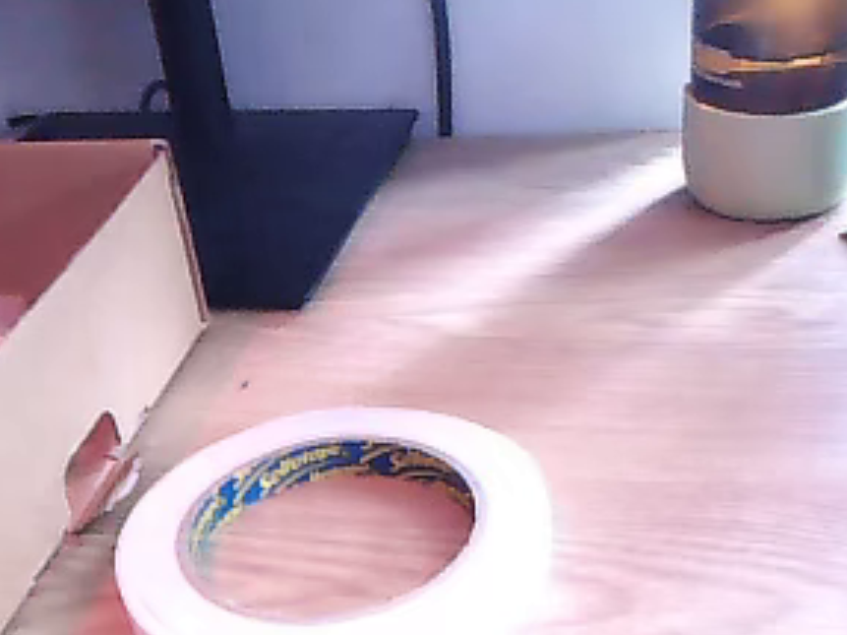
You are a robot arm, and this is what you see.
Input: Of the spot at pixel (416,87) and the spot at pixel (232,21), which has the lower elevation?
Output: the spot at pixel (416,87)
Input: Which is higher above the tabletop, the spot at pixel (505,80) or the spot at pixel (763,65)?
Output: the spot at pixel (763,65)
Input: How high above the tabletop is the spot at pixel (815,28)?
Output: about 6.7 cm
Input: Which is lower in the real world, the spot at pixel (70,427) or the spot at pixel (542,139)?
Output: the spot at pixel (542,139)
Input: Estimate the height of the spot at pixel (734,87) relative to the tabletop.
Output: about 4.7 cm
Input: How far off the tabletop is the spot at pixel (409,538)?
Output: about 0.0 cm
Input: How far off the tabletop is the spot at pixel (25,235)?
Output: about 3.8 cm
